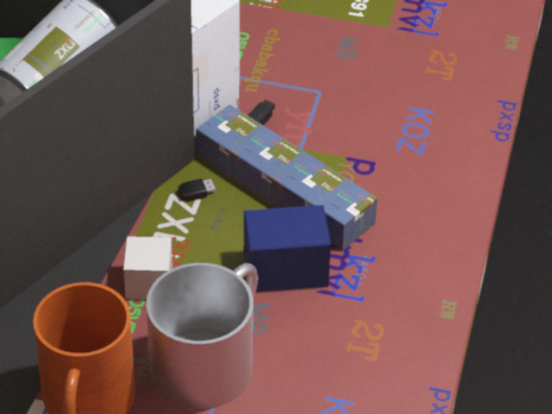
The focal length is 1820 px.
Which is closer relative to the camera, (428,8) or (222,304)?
(222,304)

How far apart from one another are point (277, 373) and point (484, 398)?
0.845m

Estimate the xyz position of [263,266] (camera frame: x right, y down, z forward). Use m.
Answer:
(-0.011, 0.054, 1.649)

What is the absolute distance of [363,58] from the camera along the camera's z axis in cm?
190.4

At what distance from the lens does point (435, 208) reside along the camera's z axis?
1754 millimetres

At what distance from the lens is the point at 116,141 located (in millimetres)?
1667

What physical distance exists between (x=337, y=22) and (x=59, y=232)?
17.38 inches

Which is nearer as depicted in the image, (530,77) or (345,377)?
(345,377)

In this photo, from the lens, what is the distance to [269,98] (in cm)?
185.8

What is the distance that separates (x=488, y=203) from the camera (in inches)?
69.29

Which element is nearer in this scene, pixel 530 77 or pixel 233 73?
pixel 233 73

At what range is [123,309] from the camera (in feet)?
5.031

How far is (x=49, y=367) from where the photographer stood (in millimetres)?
1516

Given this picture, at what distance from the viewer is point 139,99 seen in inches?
65.42

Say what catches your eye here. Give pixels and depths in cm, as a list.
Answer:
- box (285, 173): 173.1 cm
- mug (201, 316): 162.7 cm

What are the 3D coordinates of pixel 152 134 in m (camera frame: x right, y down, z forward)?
(-0.116, -0.069, 1.708)

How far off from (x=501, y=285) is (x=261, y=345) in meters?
0.966

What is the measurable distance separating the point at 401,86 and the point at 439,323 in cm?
32.0
